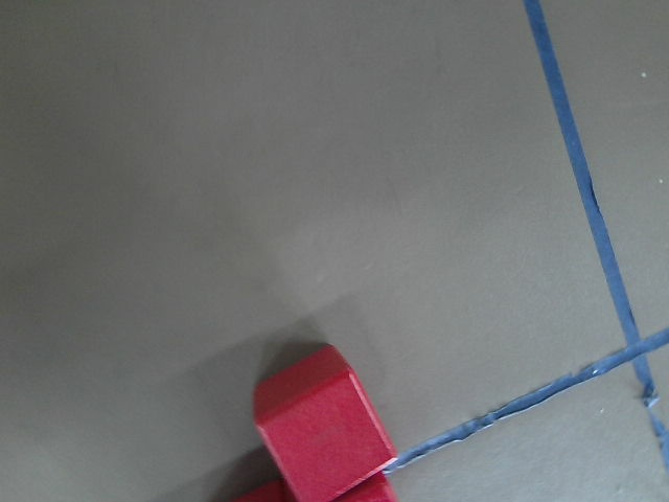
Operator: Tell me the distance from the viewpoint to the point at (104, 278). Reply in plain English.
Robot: I'd say 24.6 centimetres.
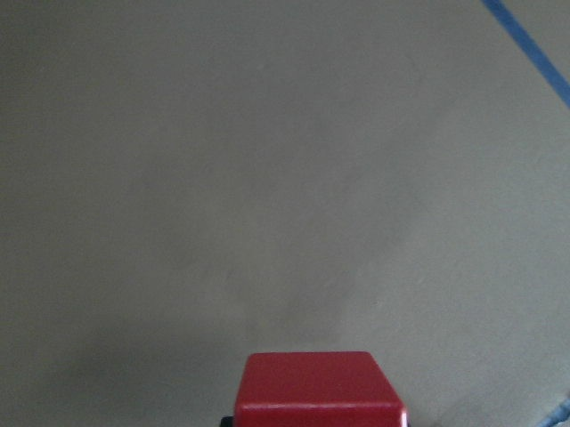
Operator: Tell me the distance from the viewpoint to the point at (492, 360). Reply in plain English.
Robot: I'd say 24.1 centimetres.
